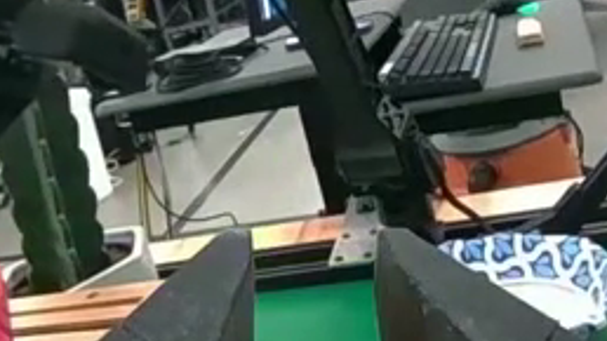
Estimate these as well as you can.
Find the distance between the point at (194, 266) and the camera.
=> 3.6 inches
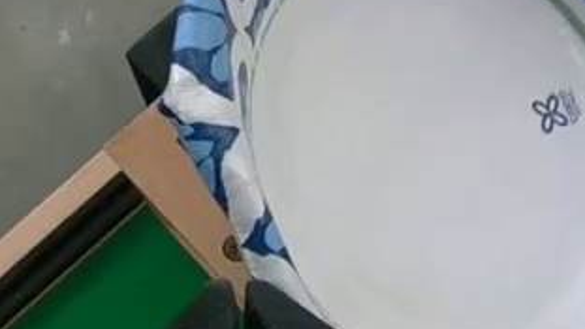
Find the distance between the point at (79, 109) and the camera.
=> 48.6 inches
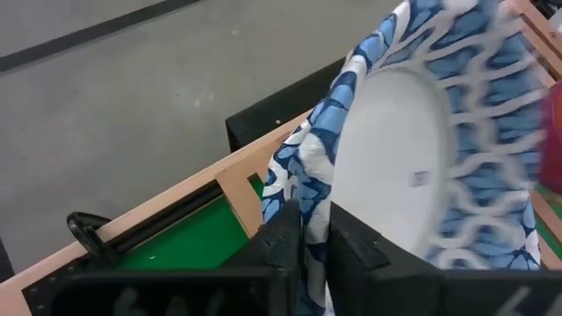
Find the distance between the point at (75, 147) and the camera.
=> 47.3 inches
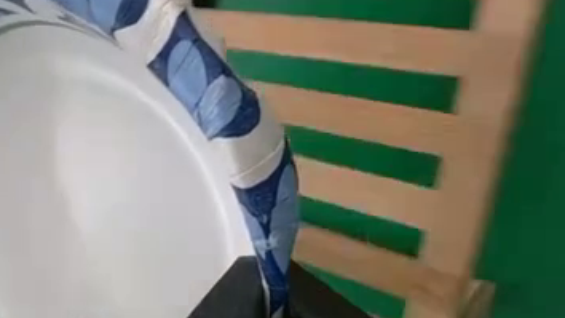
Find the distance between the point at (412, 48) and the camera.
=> 7.3 inches
